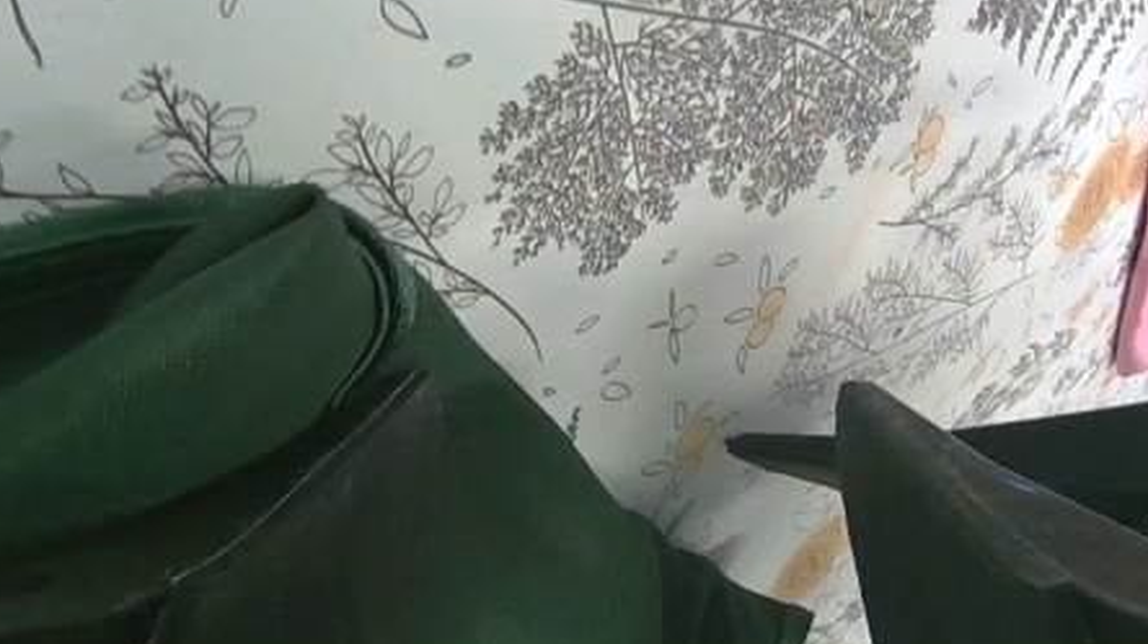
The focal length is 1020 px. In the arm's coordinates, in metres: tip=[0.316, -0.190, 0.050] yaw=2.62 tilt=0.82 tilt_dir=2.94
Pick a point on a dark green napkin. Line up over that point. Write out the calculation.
Dark green napkin: at (55, 376)
Where the gripper would land: (496, 302)
Offset right in the picture: about -0.066 m
Offset up in the picture: about 0.041 m (as if seen from straight overhead; perspective puts the point's pixel below the landing spot)
Picture right, in the arm's axes = (cos(yaw), sin(yaw)) = (cos(2.62), sin(2.62)) = (-0.867, 0.498)
Picture up, in the arm's axes = (-sin(yaw), cos(yaw)) = (-0.498, -0.867)
Move = offset right * picture right + offset up * picture up = -0.066 * (-0.867, 0.498) + 0.041 * (-0.498, -0.867) = (0.037, -0.068) m
Target = tip + move = (0.316, -0.190) + (0.037, -0.068) = (0.353, -0.258) m
Length of the move = sqrt(0.037^2 + (-0.068)^2) = 0.077 m
Already lined up (within 0.02 m)? 0.077 >= 0.02, so no
